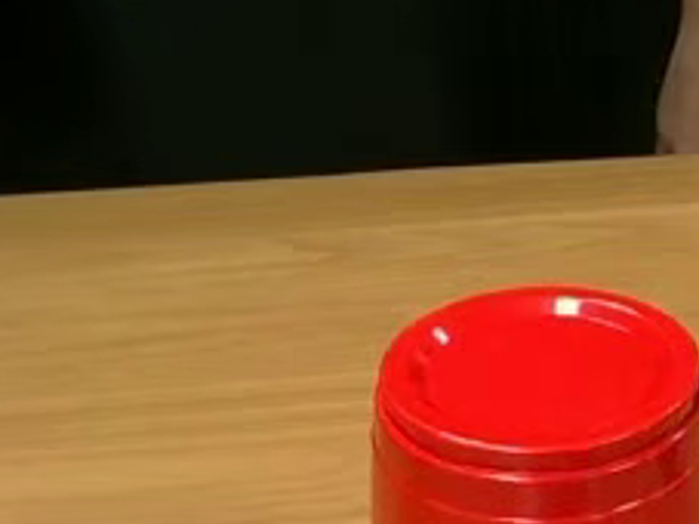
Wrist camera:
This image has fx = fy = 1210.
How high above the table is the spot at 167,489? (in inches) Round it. ~0 in
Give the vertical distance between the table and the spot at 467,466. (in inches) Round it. ~4 in
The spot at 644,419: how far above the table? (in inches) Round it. ~4 in
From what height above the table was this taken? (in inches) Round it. ~9 in
